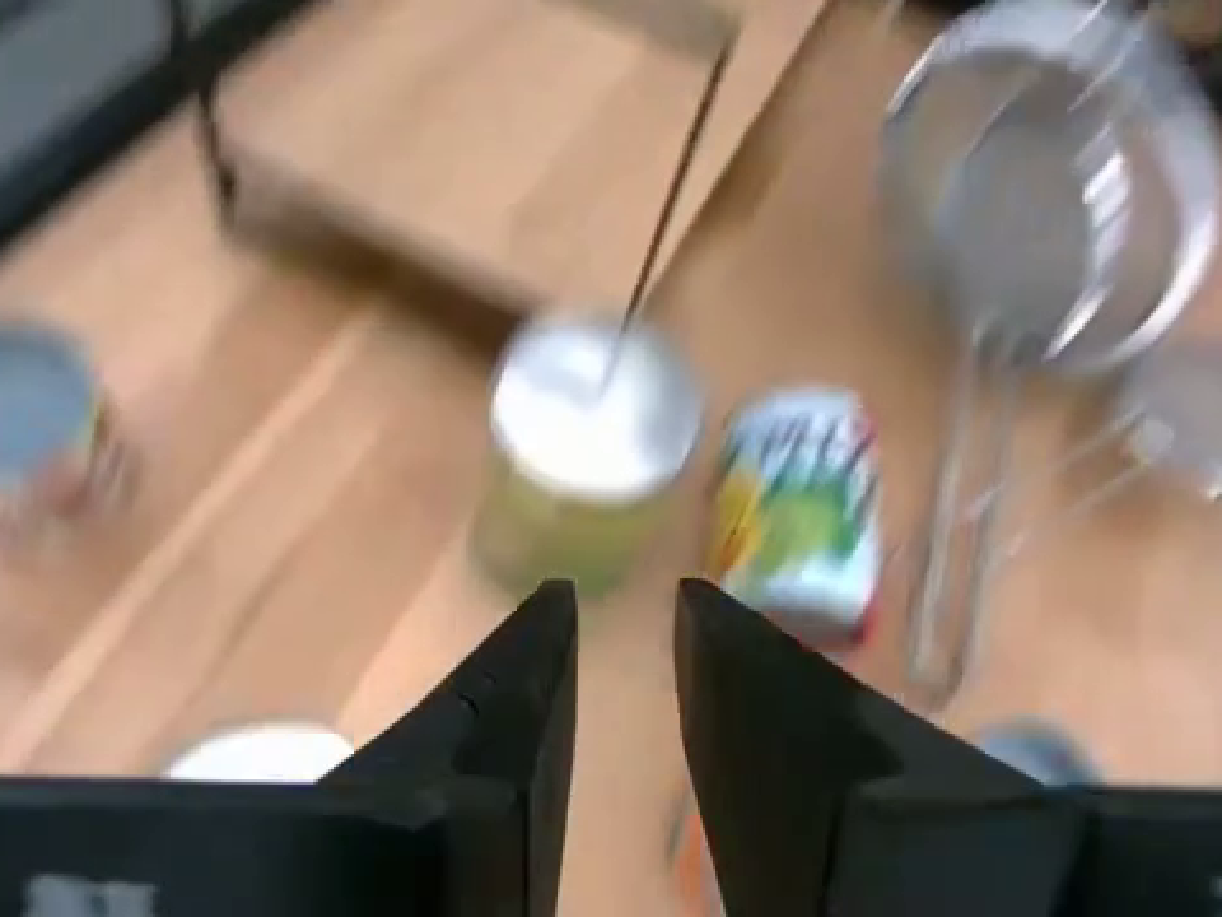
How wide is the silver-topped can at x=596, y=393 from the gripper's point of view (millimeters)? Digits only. 57
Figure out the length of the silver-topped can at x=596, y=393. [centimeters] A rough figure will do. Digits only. 9
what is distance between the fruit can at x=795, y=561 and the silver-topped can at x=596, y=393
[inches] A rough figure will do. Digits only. 4
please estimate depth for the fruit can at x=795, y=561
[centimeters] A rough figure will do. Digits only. 28
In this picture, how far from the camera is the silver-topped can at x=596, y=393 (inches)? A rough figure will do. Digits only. 10
